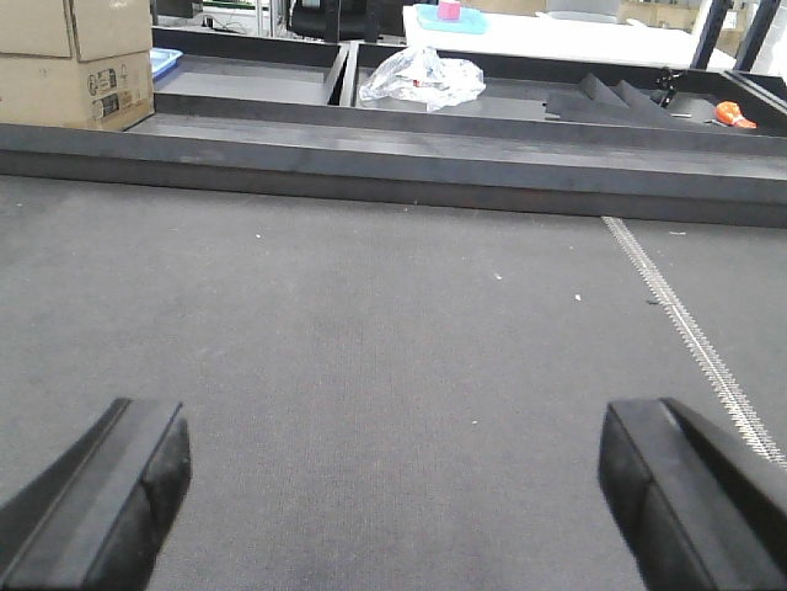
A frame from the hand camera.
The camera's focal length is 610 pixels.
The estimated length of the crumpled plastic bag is 0.3 m.
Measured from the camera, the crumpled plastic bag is 1.6 m away.
